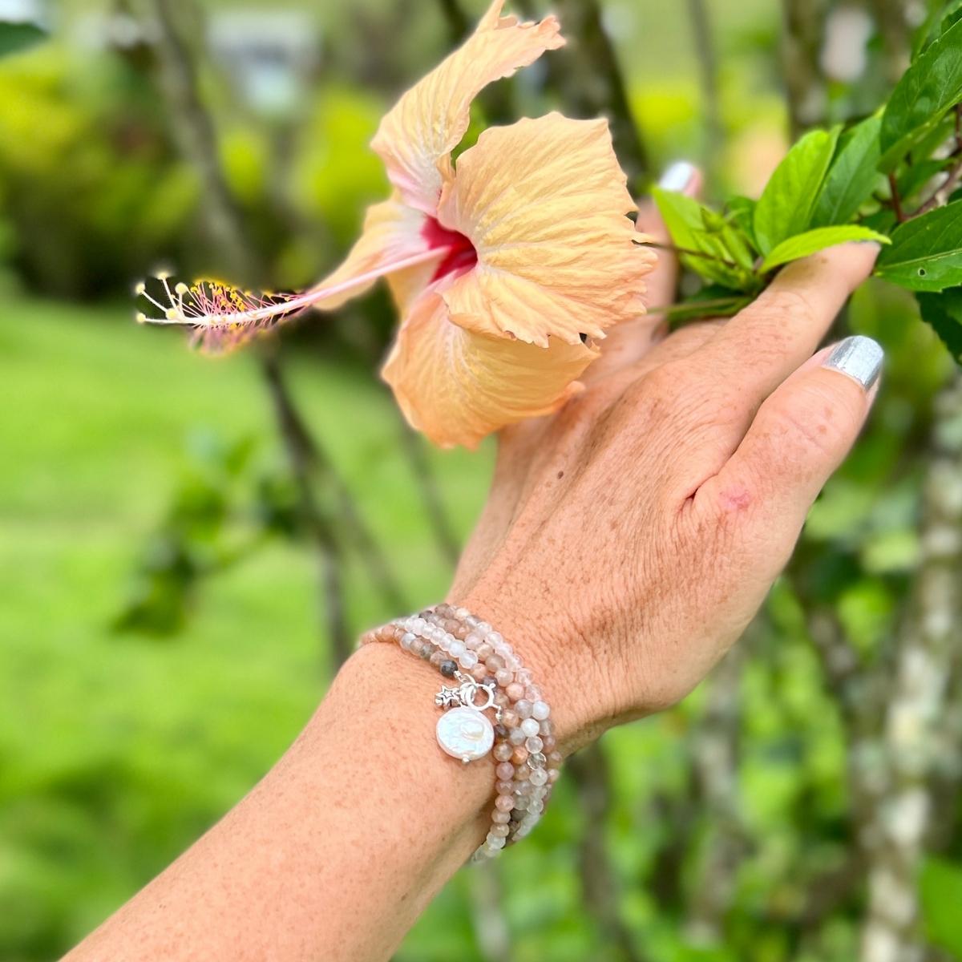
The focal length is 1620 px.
Query: Not the length, the width: how wide is the veined petal at (x=545, y=232), in m? Round it.
Result: 0.06 m.
Query: dist the veined petal at (x=545, y=232) to the green leaf at (x=794, y=189), in m? Round it.
Result: 0.07 m.
